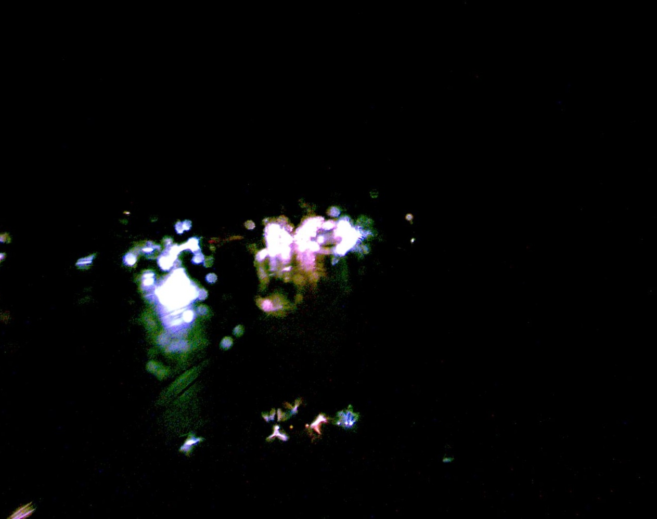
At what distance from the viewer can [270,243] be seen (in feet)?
142

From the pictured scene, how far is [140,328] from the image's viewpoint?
8385 millimetres

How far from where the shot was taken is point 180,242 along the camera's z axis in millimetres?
21434

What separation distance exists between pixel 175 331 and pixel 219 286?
6.39m

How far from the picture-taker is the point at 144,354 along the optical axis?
21.2 feet

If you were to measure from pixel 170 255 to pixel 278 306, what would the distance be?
39.9 feet

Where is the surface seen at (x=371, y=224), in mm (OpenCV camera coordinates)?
(3420, -2830, 40472)

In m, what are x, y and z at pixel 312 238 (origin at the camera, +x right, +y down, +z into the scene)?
(-1.91, -2.41, 59.60)

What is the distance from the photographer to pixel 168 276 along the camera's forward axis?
56.9 feet

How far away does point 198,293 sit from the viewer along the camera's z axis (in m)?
12.4

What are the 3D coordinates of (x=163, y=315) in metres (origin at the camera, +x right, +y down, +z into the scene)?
(-2.99, 0.98, 9.43)

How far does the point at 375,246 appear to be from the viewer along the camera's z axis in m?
40.5

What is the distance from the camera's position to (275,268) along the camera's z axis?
1941cm

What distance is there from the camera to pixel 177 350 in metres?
6.77
